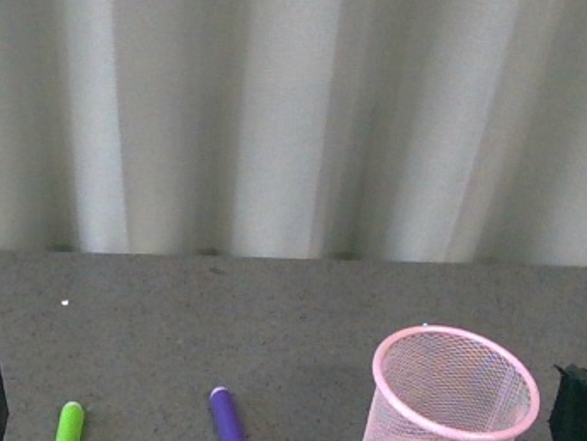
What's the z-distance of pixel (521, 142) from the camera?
~67.2 centimeters

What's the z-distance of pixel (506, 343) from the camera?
~58.7 centimeters

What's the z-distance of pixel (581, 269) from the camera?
~70.9 centimeters

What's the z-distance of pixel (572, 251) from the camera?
~71.5 centimeters

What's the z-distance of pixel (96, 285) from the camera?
~59.3 centimeters

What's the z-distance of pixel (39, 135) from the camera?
~60.2 centimeters

